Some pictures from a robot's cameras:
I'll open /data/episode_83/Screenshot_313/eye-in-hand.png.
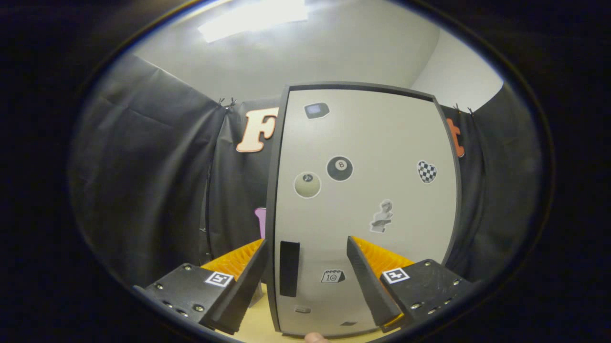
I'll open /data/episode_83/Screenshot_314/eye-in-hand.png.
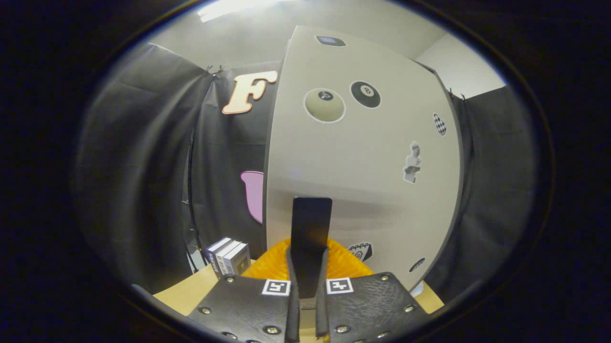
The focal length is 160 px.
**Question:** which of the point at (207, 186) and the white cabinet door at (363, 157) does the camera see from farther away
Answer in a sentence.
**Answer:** That would be the point at (207, 186).

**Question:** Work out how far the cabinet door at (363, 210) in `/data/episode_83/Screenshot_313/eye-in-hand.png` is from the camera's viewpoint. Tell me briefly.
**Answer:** 229 millimeters, roughly.

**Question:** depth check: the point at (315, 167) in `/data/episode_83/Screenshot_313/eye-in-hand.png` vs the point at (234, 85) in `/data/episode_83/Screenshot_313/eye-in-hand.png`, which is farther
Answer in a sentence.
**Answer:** That would be the point at (234, 85) in `/data/episode_83/Screenshot_313/eye-in-hand.png`.

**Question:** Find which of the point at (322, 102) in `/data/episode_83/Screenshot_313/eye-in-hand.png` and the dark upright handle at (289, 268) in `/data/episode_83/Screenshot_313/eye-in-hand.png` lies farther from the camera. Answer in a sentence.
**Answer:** The point at (322, 102) in `/data/episode_83/Screenshot_313/eye-in-hand.png`, it's more distant.

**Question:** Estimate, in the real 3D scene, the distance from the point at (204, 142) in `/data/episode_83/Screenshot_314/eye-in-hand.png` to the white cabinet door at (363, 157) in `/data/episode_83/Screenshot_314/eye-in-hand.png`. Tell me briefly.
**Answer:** 776 millimeters or so.

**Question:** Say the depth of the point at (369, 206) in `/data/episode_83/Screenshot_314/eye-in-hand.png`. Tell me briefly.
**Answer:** Roughly 155 millimeters.

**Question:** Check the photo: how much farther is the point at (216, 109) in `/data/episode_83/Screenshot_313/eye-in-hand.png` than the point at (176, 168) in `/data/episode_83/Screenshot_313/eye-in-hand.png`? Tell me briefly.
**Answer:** Something like 258 millimeters.

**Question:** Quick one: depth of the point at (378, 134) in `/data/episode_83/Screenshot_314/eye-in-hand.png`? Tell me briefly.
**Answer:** About 152 millimeters from the camera.

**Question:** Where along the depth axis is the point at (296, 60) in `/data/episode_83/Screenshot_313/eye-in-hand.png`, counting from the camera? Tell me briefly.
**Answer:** 1072 millimeters, roughly.

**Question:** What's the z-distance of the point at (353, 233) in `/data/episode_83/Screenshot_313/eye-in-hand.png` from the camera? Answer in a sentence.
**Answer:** I'd say 223 millimeters.

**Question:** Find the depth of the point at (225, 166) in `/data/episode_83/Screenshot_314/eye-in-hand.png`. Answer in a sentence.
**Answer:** I'd say 633 millimeters.

